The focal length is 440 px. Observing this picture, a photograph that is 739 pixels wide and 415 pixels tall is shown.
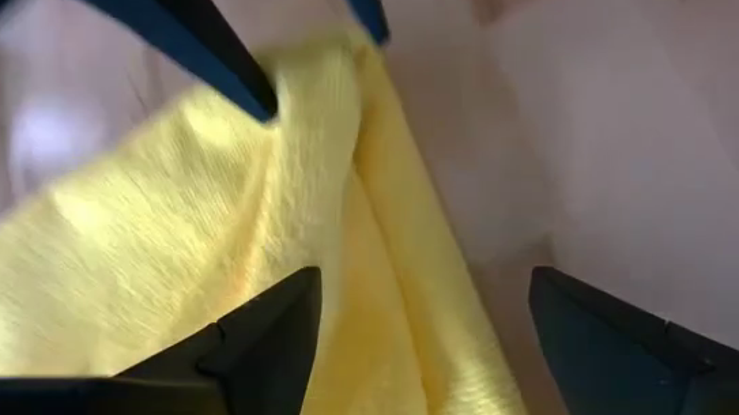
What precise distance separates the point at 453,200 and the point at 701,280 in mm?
69

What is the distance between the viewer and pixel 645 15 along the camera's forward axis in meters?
0.12

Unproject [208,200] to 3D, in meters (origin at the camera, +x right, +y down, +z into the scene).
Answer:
(-0.057, -0.002, 0.161)

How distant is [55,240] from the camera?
0.19 meters

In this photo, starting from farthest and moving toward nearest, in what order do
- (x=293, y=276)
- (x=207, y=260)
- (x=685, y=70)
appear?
(x=207, y=260) → (x=685, y=70) → (x=293, y=276)

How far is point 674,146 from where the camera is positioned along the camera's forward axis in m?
0.12

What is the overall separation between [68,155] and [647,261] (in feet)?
0.78

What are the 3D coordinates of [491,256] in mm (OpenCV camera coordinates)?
(37, 15, 130)

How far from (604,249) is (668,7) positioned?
73 millimetres

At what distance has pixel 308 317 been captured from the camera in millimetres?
92

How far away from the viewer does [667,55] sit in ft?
0.40

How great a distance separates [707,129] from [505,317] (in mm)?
75

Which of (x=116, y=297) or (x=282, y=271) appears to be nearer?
(x=282, y=271)

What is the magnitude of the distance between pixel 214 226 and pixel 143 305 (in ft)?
0.14

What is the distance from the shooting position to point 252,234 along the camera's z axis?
0.15 m

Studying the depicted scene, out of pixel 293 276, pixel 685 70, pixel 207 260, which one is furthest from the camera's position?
pixel 207 260

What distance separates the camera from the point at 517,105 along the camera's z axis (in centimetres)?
13.5

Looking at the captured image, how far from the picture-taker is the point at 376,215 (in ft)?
0.44

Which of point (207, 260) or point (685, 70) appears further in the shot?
point (207, 260)

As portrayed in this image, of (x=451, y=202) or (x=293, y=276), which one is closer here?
(x=293, y=276)

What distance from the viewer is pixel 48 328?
0.18 metres

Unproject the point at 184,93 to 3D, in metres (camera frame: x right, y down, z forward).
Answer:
(-0.077, -0.048, 0.189)

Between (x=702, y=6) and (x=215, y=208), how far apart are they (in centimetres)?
16.5
